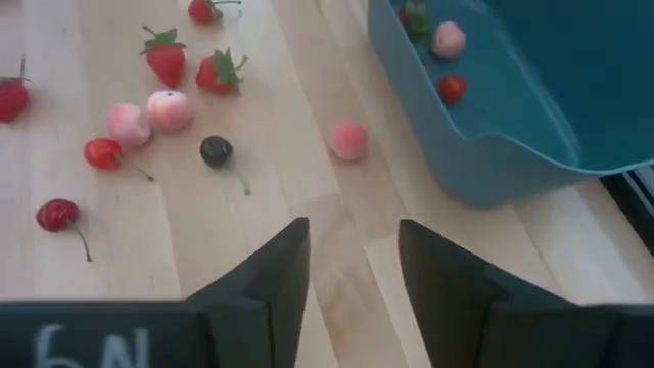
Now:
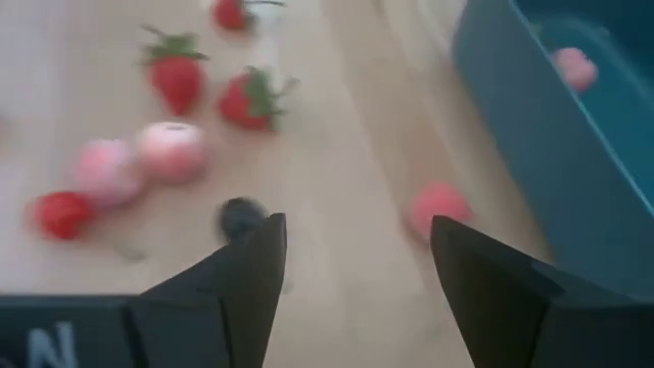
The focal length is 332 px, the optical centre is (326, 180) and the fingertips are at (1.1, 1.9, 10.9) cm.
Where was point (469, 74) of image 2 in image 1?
[376, 48]
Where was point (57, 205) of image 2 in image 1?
[98, 148]
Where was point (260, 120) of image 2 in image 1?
[226, 86]
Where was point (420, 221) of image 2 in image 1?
[335, 144]
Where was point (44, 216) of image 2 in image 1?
[92, 153]
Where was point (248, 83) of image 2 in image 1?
[215, 61]
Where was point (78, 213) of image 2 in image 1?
[112, 152]
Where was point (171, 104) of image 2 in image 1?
[163, 80]
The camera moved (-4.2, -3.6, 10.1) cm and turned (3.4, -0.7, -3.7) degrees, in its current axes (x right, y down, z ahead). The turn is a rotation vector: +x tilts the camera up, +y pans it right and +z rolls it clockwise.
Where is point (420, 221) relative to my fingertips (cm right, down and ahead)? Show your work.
In image 1: (335, 144)
Lens distortion: small
Without the rotation = (335, 144) rotated by (-3.4, 0.7, 3.7) degrees = (341, 165)
Parallax in x = 341 − 420 = -79 px
Pixels from centre = 341 − 326 = 15 px
Depth = (focal length × move right − pixels from centre × move ahead) ÷ parallax = (332 × (-4.2) − 15 × 10.1) ÷ (-79) = (-1394.4 − 151.5) ÷ (-79) = -1545.9 ÷ (-79) = 19.6 cm
Right of the camera = (x − centre x) × depth ÷ focal length = (420 − 326) × 19.6 ÷ 332 = 5.5 cm
Down from the camera = (y − centre y) × depth ÷ focal length = (221 − 180) × 19.6 ÷ 332 = 2.4 cm
Offset = (right, down, depth) − fingertips = (5.5, 2.4, 19.6) − (1.1, 1.9, 10.9) = (4.4, 0.5, 8.7) cm
Would the fingertips close on that exact spot? no
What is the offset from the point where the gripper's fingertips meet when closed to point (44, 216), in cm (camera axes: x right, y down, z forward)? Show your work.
In image 1: (92, 153)
Lens distortion: small
Without the rotation = (92, 153) rotated by (-3.4, 0.7, 3.7) degrees = (101, 158)
Parallax in y = 158 − 216 = -58 px
Pixels from centre = 158 − 180 = -22 px
Depth = (focal length × move down − pixels from centre × move ahead) ÷ parallax = (332 × (-3.6) − (-22) × 10.1) ÷ (-58) = (-1195.2 − (-222.2)) ÷ (-58) = -973 ÷ (-58) = 16.8 cm
Right of the camera ≈ -14.5 cm
Down from the camera ≈ 1.8 cm
Offset = (right, down, depth) − fingertips = (-14.5, 1.8, 16.8) − (1.1, 1.9, 10.9) = (-15.6, -0.1, 5.9) cm
Would the fingertips close on that exact spot? no
